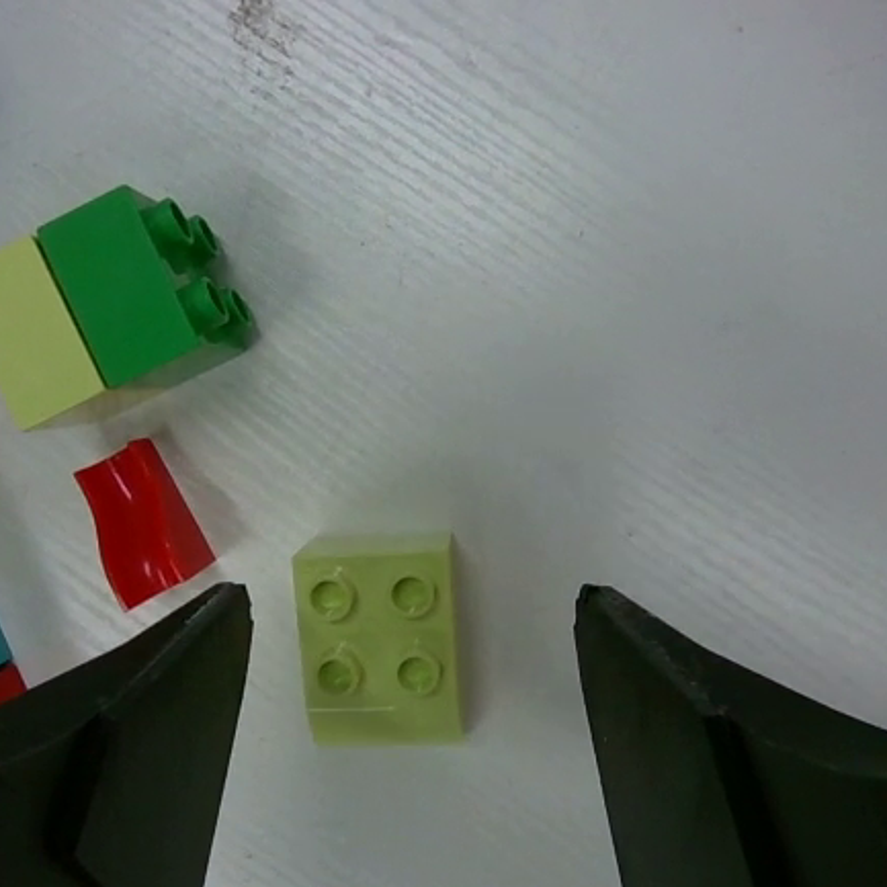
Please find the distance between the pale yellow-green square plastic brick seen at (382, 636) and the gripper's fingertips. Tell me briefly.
Something like 0.016 m.
